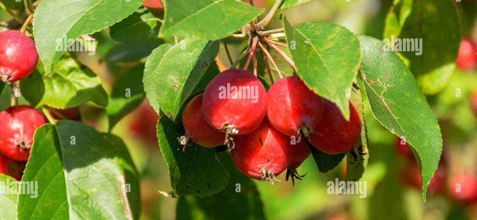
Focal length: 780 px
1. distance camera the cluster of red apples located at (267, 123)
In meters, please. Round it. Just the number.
0.32
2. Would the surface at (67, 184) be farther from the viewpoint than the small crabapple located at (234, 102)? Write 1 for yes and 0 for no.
1
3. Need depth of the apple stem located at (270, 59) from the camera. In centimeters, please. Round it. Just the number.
34
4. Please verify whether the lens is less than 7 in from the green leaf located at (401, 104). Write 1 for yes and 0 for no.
0
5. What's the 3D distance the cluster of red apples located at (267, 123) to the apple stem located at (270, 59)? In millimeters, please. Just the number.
30
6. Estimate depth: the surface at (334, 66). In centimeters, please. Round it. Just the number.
29
